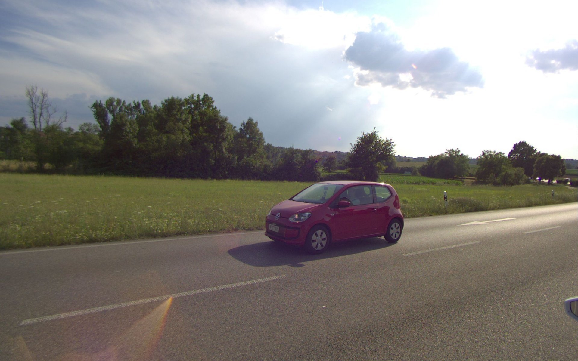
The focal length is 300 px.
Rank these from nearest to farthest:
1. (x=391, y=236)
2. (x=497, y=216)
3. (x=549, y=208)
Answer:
(x=391, y=236) → (x=497, y=216) → (x=549, y=208)

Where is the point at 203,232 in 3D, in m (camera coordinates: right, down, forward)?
(-2.29, 1.25, 7.72)

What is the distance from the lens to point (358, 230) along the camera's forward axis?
263 inches

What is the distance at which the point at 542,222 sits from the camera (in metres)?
11.1

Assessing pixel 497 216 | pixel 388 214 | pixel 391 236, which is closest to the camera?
pixel 388 214

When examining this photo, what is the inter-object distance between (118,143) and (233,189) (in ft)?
90.2

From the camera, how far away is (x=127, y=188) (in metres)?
15.6

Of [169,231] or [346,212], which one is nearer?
[346,212]

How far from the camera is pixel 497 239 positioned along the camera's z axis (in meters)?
7.67

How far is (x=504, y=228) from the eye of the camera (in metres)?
9.59

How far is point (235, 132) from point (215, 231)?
43560mm

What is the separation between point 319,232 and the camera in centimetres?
632

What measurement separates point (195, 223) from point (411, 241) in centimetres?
575

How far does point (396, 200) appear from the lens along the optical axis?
744 cm

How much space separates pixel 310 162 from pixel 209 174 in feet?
53.0

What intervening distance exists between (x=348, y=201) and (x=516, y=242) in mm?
4479

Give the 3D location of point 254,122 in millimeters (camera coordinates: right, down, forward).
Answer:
(-6034, -9430, 48566)

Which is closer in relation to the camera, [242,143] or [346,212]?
[346,212]

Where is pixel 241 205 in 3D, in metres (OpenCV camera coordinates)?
(-1.98, 0.88, 11.93)

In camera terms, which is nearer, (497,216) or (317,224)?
(317,224)

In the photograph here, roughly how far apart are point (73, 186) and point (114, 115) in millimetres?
27484

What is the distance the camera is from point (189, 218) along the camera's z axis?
845cm

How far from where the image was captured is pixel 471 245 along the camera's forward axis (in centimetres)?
693
